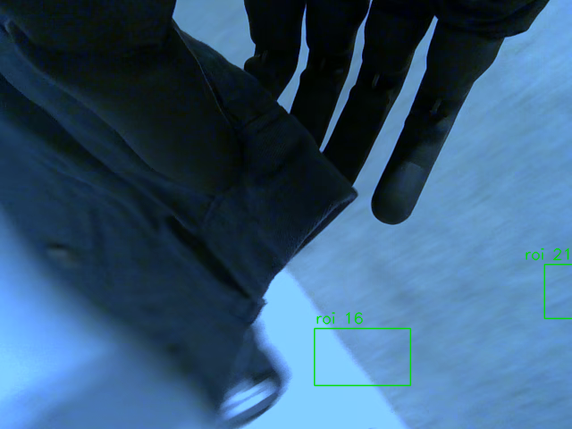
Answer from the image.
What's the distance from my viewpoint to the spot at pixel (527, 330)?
Roughly 22.7 inches.

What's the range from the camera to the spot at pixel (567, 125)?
Roughly 21.7 inches.

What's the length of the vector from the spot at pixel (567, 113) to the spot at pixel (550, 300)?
Roughly 11.8 inches.

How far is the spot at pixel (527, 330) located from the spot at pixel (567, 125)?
Roughly 13.2 inches.

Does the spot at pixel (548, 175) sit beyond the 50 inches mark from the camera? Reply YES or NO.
NO.

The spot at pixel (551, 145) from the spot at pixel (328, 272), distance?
Roughly 17.0 inches.

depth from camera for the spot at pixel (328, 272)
Roughly 27.5 inches.

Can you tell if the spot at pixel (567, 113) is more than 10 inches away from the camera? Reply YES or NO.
YES.

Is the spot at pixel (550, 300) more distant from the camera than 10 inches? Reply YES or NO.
YES.

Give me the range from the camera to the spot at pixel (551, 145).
Roughly 22.0 inches.

